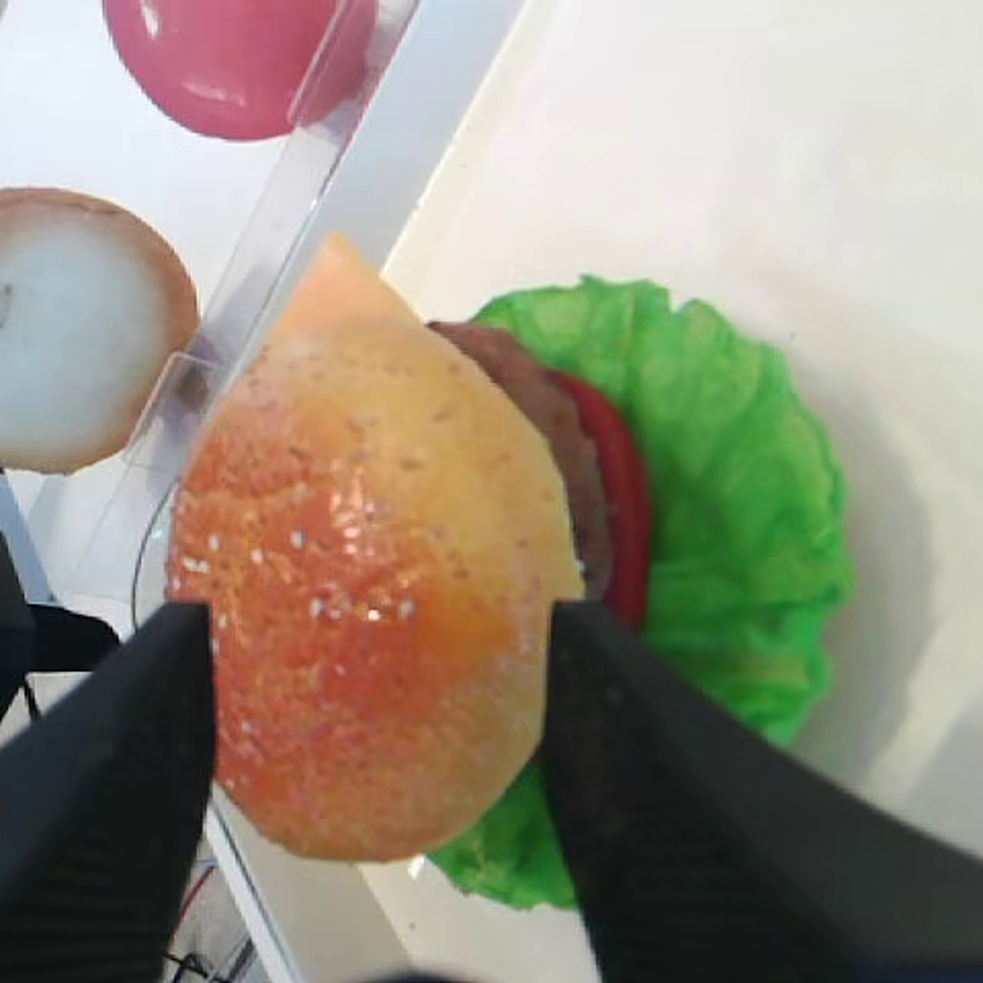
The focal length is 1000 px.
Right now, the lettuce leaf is 2.7 inches from the gripper tips.
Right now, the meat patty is 3.1 inches from the gripper tips.
